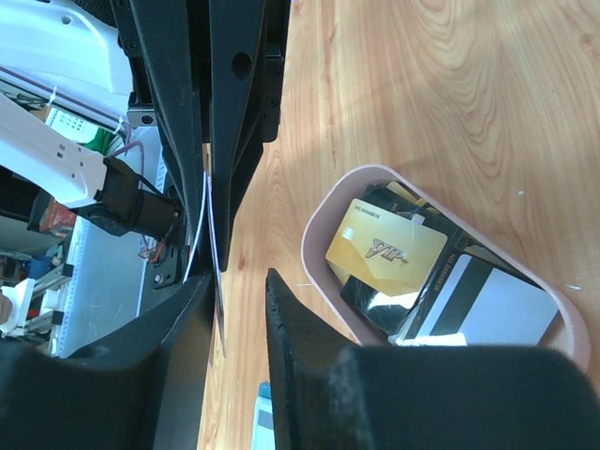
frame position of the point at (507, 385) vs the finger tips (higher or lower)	lower
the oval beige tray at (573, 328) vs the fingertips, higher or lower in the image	lower
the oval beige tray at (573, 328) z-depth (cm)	17.9
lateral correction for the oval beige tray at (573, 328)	right
